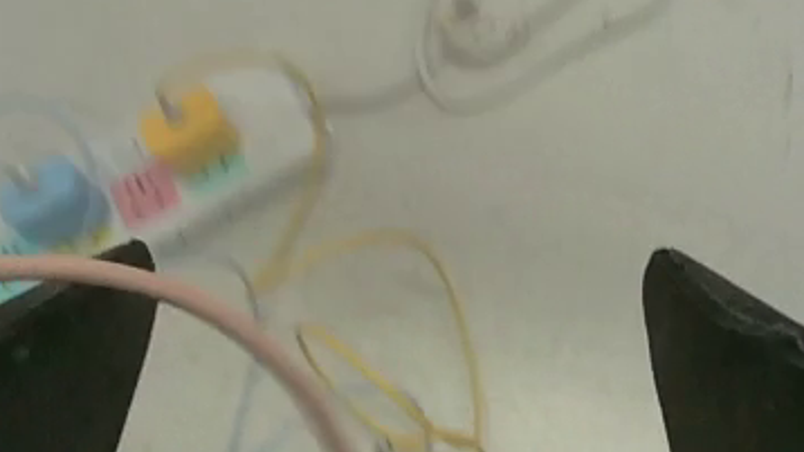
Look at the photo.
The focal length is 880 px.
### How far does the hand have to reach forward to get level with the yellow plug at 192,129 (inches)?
Estimated 9.8 in.

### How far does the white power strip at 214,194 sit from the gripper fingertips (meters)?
Distance is 0.383 m.

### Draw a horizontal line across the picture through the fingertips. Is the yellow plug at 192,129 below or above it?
In the picture, the yellow plug at 192,129 is above the fingertips.

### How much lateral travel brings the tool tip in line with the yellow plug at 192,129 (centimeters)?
Something like 13.3 cm to the left.

